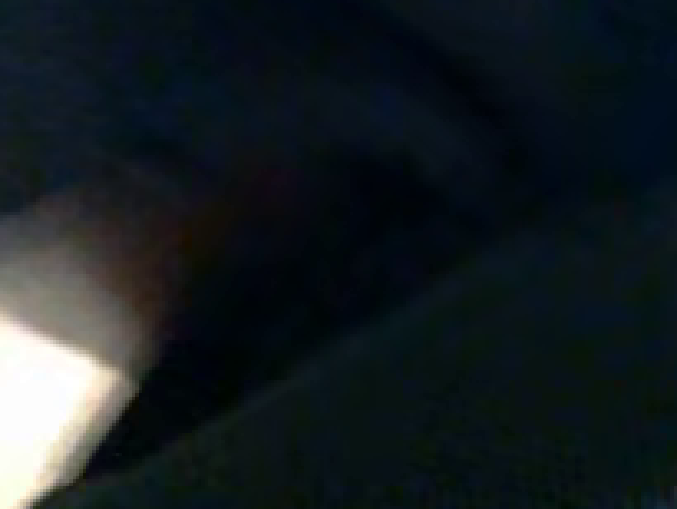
Question: How much distance separates the camera from the spot at pixel [292, 4]? Answer in a sentence.
Answer: I'd say 11.3 cm.

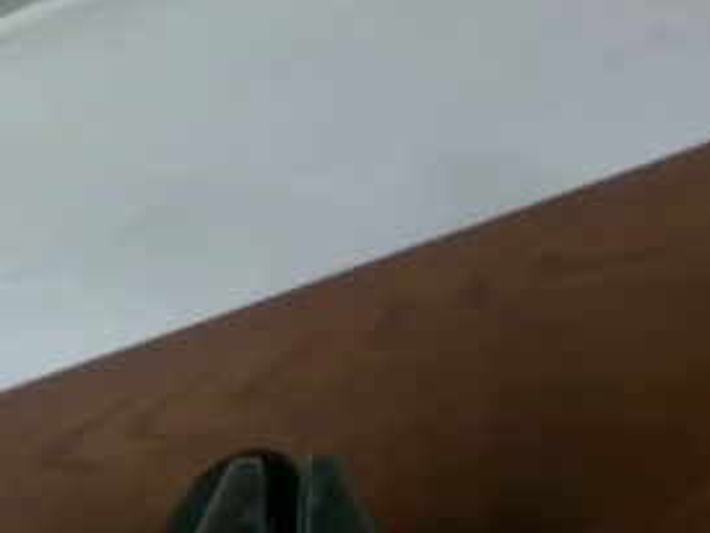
Question: How much distance separates the camera from the spot at pixel [11, 461]? Answer in a sentence.
Answer: I'd say 81.7 cm.

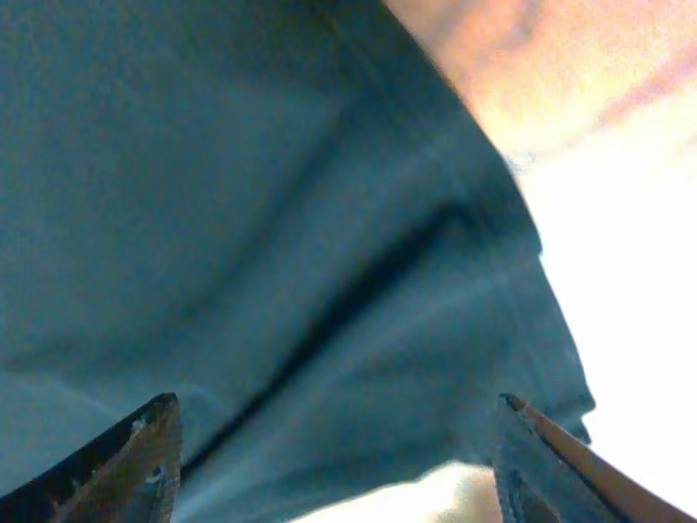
Question: How much distance separates the camera from the spot at pixel [585, 63]? Answer in a sentence.
Answer: I'd say 15.7 cm.

